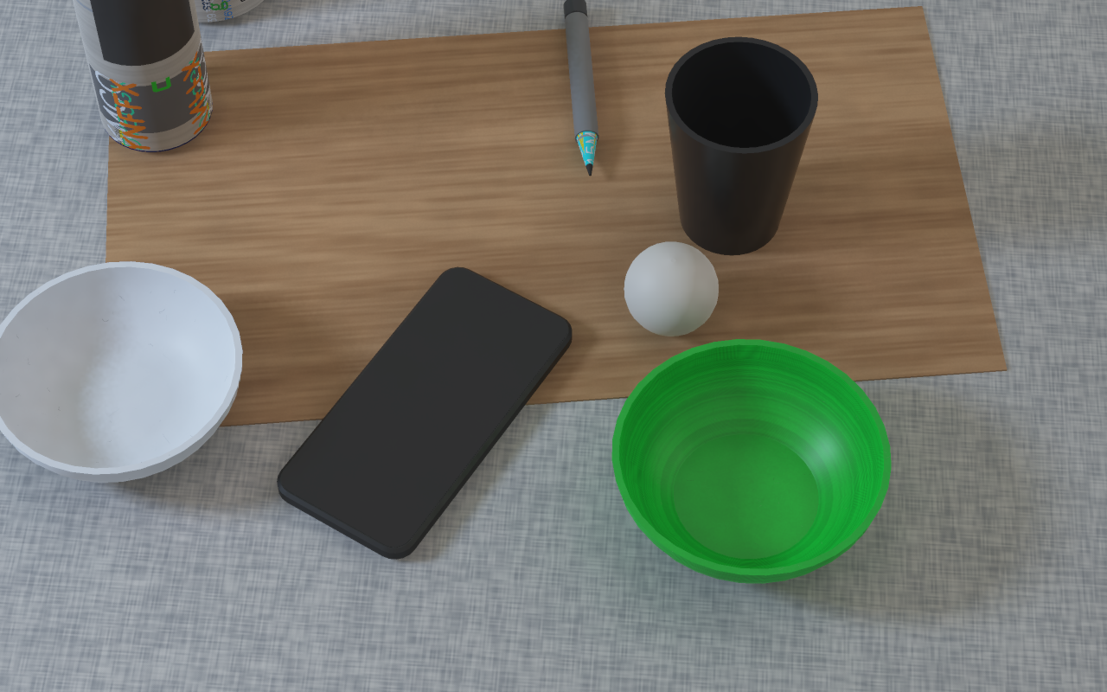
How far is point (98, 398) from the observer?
1048 mm

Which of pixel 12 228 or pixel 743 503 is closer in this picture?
pixel 743 503

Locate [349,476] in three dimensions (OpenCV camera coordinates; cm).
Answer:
(-8.6, 5.5, 102.1)

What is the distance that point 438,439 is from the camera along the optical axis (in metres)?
1.031

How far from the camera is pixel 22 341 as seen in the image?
41.16 inches

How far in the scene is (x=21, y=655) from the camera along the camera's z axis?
0.983m

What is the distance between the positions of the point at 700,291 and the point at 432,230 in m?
0.138

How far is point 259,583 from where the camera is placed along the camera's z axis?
1.002 m

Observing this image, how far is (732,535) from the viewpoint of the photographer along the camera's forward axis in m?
1.010

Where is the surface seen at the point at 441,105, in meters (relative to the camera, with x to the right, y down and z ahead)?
(-0.054, -0.115, 1.149)

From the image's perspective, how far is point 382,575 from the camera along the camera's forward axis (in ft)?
3.293

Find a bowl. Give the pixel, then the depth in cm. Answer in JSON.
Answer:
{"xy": [117, 371], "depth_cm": 105.7}

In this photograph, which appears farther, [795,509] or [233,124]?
[233,124]

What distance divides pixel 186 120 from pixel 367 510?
0.225m

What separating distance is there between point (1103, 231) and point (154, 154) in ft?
1.455

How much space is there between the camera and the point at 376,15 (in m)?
1.184

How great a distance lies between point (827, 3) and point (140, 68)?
1.121 feet

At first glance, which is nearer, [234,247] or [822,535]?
[822,535]
